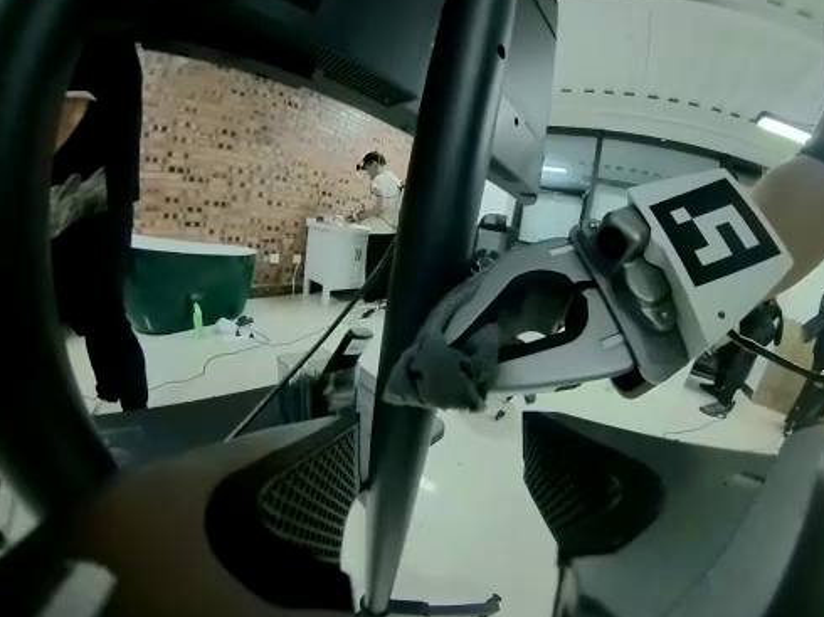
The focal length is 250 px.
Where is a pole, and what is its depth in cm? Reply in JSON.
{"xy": [464, 83], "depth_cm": 12.9}
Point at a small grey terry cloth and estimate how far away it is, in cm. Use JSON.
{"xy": [441, 375], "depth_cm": 11.3}
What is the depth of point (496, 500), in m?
0.793
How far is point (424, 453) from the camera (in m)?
0.191
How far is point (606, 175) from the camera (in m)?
2.827
